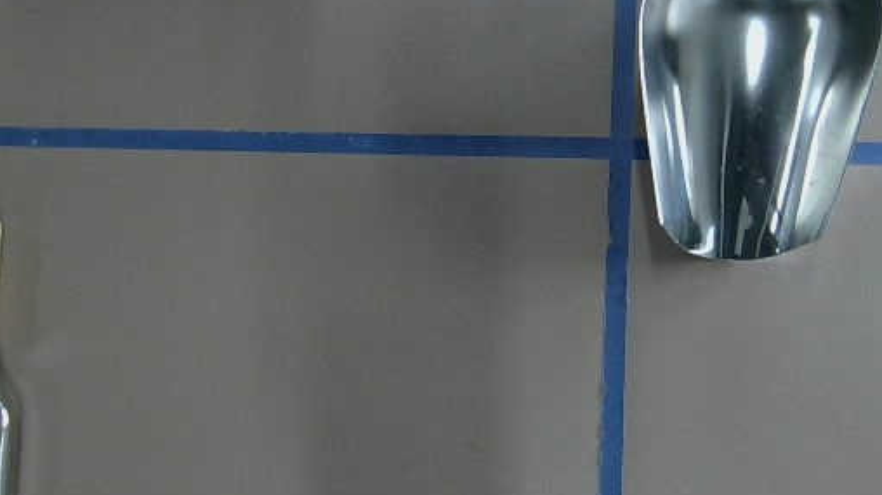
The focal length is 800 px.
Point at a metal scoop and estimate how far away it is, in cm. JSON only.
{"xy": [761, 73], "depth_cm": 33.8}
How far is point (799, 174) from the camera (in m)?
0.338
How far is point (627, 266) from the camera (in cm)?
36.6
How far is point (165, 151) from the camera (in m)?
0.394
